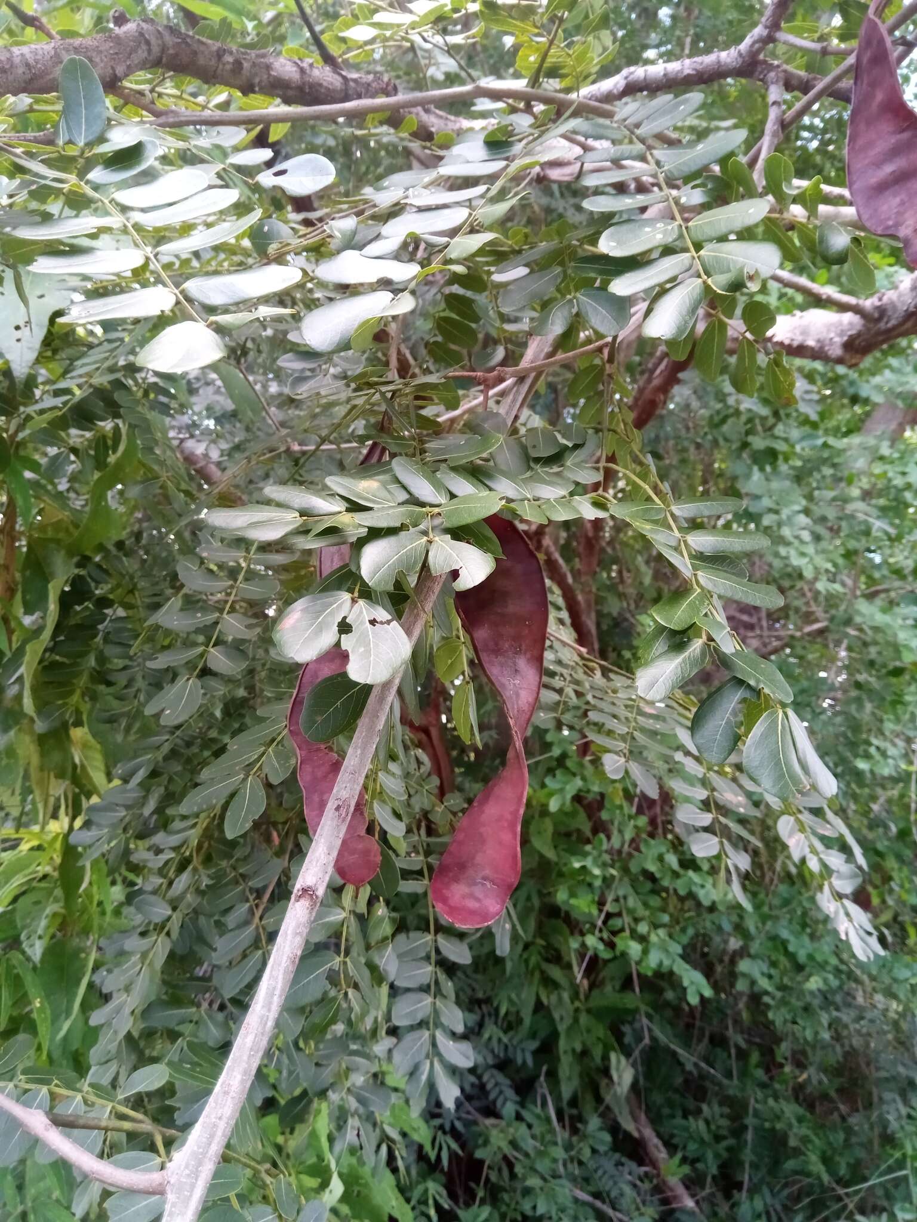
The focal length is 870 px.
Q1. Tell me how wide the small green leaflet @ <773, 756> is.
A1. 0.020 meters

Q2. What's the real length of the small green leaflet @ <773, 756>, longest dimension?
A2. 0.033 meters

Q3. Let me know the length of the silvery green leaf @ <242, 285>.
A3. 0.044 meters

